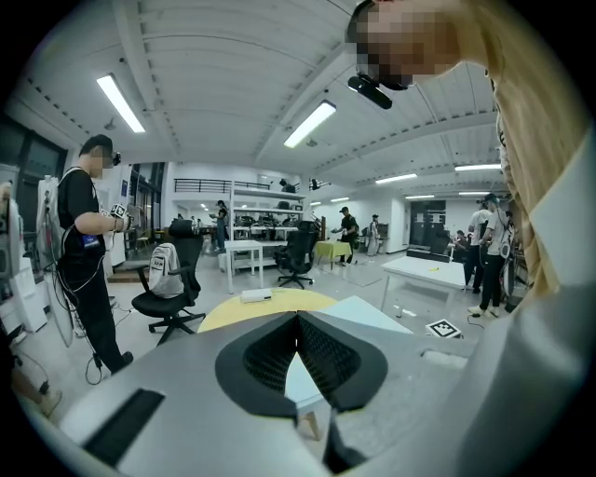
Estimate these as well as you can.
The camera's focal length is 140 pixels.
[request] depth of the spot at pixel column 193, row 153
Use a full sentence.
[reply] The z-distance from the camera to the spot at pixel column 193, row 153 is 2.49 metres.
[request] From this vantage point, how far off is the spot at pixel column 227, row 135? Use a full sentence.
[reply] In camera coordinates, the spot at pixel column 227, row 135 has a depth of 2.20 metres.
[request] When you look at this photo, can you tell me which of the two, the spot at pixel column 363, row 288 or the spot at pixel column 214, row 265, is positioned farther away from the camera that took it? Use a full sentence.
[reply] Between the spot at pixel column 214, row 265 and the spot at pixel column 363, row 288, the one that lies farther from the camera is the spot at pixel column 214, row 265.
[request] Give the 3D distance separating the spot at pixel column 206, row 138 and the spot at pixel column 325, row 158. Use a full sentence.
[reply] Between the spot at pixel column 206, row 138 and the spot at pixel column 325, row 158, the distance is 2.79 metres.
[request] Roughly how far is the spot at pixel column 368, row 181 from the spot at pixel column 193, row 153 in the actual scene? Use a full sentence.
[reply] The distance of the spot at pixel column 368, row 181 from the spot at pixel column 193, row 153 is about 5.22 metres.
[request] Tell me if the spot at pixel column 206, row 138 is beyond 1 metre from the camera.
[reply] Yes
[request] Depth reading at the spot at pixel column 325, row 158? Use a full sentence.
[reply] The distance between the lens and the spot at pixel column 325, row 158 is 3.32 metres.
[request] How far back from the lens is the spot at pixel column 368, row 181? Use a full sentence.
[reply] The distance from the camera to the spot at pixel column 368, row 181 is 4.40 metres.
